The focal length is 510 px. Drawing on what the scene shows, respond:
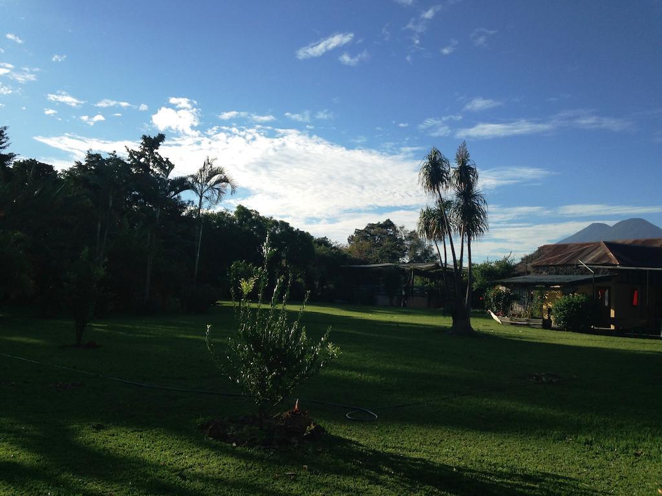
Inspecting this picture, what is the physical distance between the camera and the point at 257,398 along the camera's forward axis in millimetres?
5676

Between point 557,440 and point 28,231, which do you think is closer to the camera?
point 557,440

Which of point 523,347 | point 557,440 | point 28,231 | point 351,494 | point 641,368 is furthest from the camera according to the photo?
point 28,231

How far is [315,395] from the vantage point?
8.45m

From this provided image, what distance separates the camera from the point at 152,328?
18.0 m

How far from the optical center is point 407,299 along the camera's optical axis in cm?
4734

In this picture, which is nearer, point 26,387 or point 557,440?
point 557,440

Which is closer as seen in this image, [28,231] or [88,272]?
[88,272]

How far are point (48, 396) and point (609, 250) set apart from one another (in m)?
29.3

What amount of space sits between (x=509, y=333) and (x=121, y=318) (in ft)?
54.9

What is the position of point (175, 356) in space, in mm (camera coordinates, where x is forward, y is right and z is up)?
(11719, -3563, -2497)

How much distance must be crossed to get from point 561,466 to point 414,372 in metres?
5.49

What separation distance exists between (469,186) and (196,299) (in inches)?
580

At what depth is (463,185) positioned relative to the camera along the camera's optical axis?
20234 millimetres

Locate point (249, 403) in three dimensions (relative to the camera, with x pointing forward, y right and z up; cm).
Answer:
(767, -122, -234)

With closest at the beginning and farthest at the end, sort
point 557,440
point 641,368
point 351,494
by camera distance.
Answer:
point 351,494 < point 557,440 < point 641,368

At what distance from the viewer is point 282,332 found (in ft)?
18.6

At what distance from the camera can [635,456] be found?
5.80 metres

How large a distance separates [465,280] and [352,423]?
3879cm

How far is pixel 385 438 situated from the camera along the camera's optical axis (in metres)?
6.17

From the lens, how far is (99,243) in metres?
25.2

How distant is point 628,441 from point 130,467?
581cm

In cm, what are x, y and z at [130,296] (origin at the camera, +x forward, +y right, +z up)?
(2492, -978, -235)
